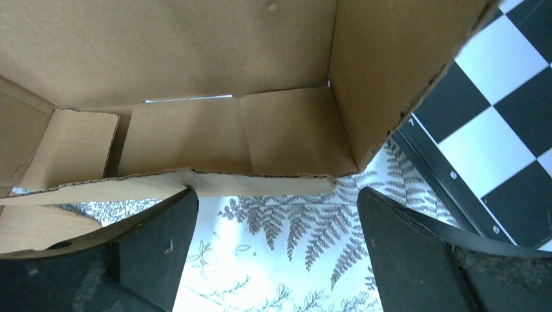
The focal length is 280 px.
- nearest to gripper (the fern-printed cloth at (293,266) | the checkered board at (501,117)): The fern-printed cloth.
